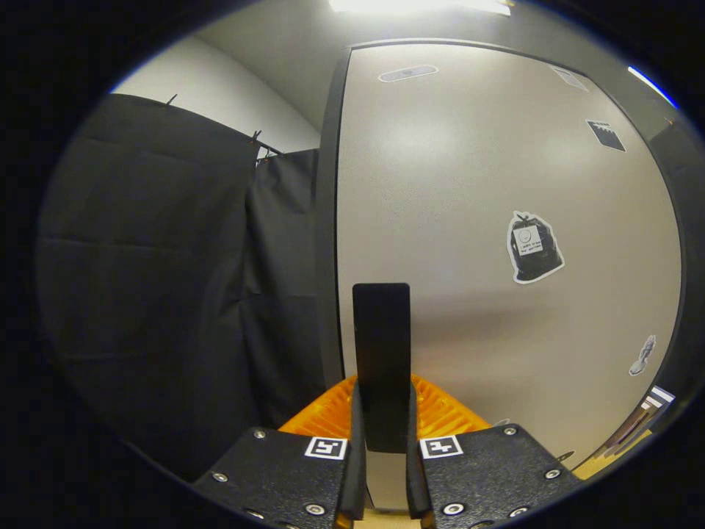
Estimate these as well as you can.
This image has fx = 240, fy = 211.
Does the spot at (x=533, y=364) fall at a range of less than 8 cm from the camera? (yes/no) no
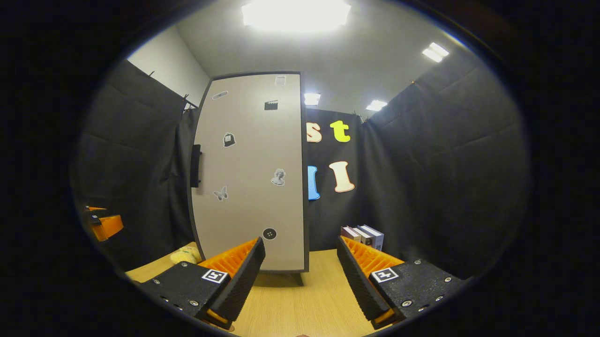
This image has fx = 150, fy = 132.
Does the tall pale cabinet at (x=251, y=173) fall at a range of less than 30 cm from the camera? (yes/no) no
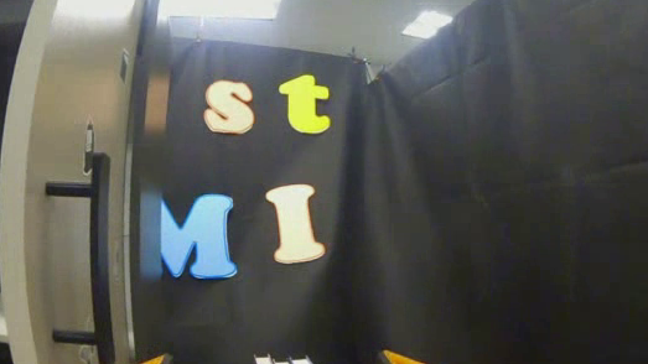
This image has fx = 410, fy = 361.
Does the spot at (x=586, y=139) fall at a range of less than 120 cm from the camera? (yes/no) yes
